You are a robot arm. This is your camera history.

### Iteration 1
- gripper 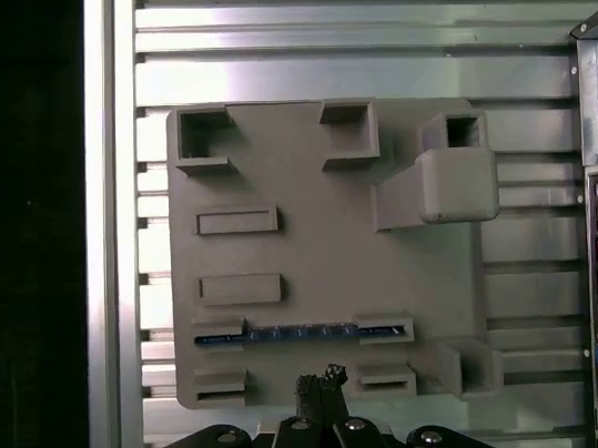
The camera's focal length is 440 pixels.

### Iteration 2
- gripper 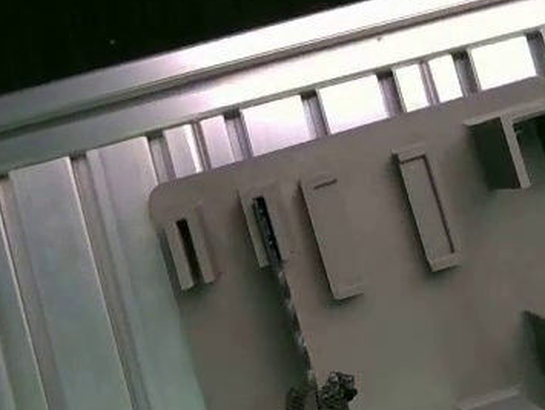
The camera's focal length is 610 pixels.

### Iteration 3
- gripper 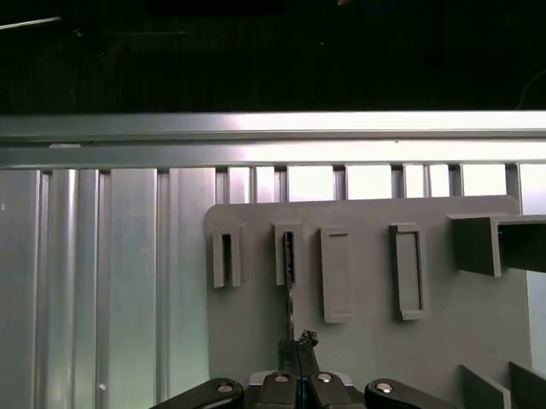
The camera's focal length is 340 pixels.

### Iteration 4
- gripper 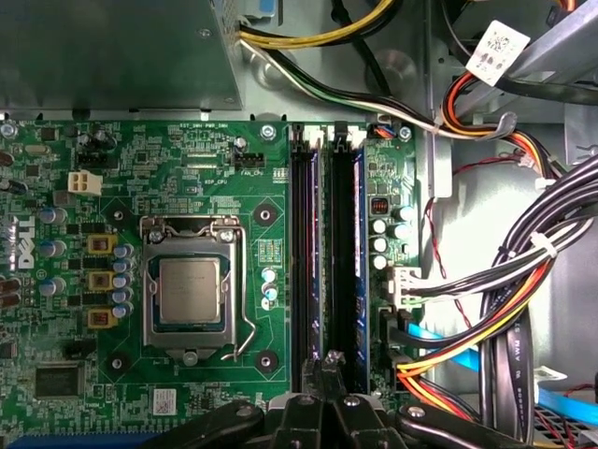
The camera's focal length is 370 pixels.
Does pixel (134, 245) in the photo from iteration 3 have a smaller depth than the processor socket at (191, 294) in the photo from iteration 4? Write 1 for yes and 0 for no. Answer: 0
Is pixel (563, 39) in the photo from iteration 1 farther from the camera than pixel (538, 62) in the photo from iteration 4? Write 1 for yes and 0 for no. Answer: 1
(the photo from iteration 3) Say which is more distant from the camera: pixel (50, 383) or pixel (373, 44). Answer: pixel (373, 44)
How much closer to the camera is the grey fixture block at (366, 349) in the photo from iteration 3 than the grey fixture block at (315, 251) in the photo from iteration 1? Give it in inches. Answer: 3.6
